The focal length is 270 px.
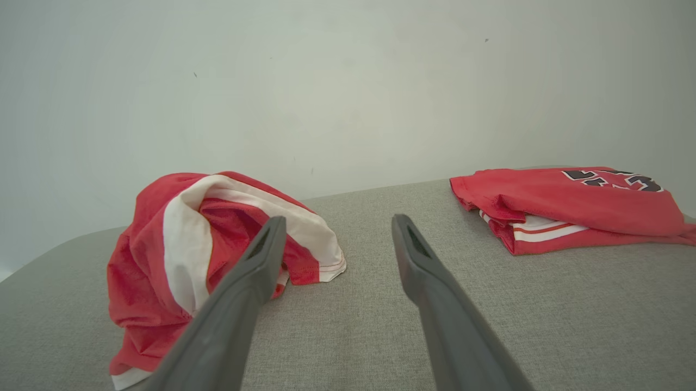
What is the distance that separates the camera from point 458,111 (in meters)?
0.535

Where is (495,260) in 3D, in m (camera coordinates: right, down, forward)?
(0.143, 0.044, 0.256)

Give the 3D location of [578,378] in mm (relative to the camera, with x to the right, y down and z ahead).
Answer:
(149, 106, 163)

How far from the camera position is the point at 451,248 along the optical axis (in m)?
0.279

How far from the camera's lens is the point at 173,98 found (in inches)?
21.85

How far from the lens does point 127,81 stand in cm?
54.5

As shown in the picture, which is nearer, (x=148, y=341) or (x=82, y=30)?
(x=148, y=341)

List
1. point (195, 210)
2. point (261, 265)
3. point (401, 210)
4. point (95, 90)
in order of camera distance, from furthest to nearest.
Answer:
1. point (95, 90)
2. point (401, 210)
3. point (195, 210)
4. point (261, 265)

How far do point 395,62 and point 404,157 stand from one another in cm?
18.7

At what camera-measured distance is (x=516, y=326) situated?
0.649ft

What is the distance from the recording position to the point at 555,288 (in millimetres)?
220

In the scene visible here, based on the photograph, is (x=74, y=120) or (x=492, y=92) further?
(x=74, y=120)

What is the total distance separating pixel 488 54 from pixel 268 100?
434mm

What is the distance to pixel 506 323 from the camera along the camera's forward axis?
20.1cm

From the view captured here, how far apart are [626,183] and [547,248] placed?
16.3cm

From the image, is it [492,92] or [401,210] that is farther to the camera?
[492,92]

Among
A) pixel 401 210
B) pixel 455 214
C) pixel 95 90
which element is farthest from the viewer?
pixel 95 90

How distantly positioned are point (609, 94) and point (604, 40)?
0.337 ft

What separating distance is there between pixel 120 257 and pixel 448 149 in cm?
56.7

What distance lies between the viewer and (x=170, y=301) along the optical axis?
190mm

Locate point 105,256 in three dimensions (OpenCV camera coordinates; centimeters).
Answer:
(-38.2, 6.6, 40.7)

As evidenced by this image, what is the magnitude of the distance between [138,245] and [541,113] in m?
0.677

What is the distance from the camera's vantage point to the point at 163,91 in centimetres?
55.0
